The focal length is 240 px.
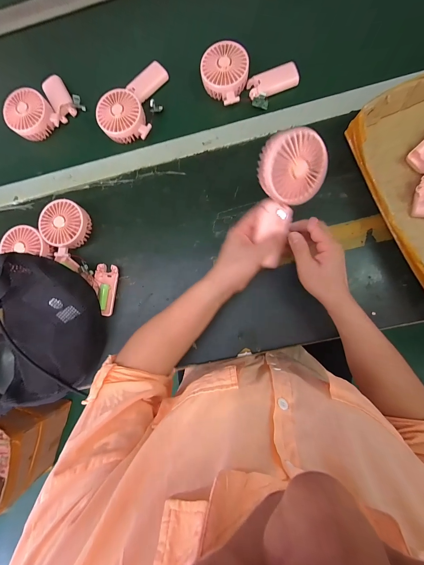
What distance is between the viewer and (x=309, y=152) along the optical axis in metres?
0.31

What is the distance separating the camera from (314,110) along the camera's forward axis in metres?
0.45

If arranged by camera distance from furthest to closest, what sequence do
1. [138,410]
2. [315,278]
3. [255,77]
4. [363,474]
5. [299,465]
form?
[255,77], [315,278], [138,410], [299,465], [363,474]

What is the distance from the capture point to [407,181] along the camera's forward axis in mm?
407

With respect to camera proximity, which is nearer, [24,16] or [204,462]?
[204,462]

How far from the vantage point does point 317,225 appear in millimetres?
342

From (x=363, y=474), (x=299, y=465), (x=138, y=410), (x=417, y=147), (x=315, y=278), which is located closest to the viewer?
(x=363, y=474)

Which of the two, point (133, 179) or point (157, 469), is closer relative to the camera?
point (157, 469)

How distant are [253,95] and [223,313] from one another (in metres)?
0.42

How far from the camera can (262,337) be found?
0.43 metres

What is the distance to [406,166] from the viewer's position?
40.7 centimetres

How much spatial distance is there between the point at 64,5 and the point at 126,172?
373 millimetres

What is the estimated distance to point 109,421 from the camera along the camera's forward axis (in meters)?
0.26

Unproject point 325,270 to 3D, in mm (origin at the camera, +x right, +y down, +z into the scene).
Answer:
(159, -17, 337)

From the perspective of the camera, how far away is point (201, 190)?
46.4 cm

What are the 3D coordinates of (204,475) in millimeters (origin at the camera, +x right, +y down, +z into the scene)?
(-6, 164, 204)

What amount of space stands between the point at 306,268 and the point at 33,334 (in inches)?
17.76

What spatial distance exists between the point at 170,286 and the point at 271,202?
232 mm

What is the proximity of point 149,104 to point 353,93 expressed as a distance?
375 mm

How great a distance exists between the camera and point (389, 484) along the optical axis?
0.646ft

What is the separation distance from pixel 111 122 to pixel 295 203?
0.38 meters

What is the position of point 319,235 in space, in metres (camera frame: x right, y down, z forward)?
(0.150, -0.066, 0.336)

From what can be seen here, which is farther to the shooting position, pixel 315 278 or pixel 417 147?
pixel 417 147
